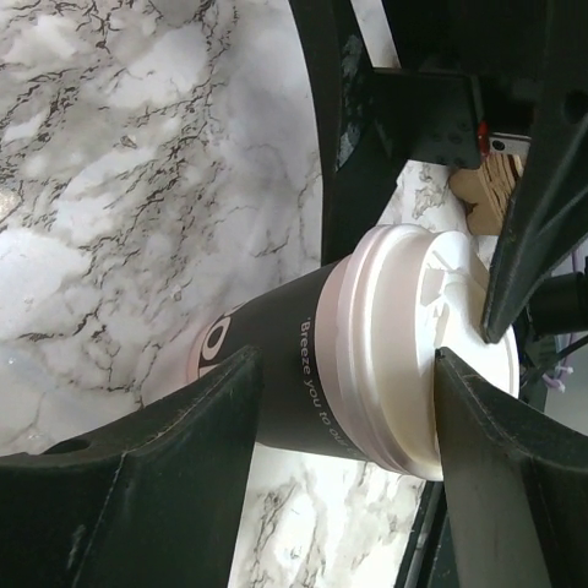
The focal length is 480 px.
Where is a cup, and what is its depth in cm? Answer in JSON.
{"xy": [350, 336], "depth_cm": 13.8}
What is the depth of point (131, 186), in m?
0.206
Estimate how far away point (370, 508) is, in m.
0.287
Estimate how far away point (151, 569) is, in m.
0.074
